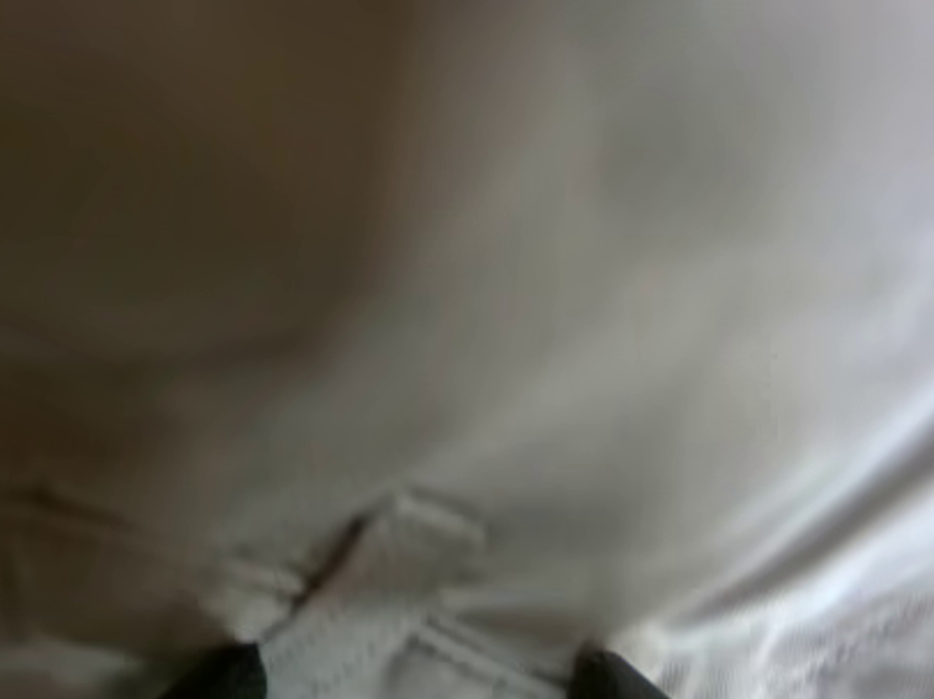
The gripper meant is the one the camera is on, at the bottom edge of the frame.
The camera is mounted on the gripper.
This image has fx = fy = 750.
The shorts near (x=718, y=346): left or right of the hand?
Confirmed: right.
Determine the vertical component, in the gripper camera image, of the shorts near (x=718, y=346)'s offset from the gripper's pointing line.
4.0 centimeters up in the wrist view.
